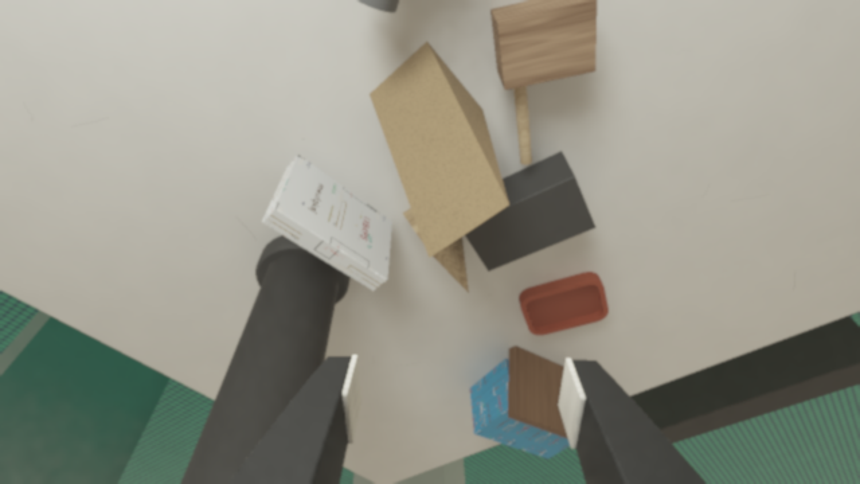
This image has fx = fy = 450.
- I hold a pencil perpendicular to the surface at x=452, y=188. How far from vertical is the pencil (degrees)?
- 63°.
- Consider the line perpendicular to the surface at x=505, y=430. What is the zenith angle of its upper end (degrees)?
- 0°.
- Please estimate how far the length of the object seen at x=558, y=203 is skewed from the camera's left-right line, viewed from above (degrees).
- 29°.
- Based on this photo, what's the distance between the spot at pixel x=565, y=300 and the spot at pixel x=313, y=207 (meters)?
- 0.285 metres.
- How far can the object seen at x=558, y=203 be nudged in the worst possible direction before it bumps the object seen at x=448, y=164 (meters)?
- 0.053 metres.
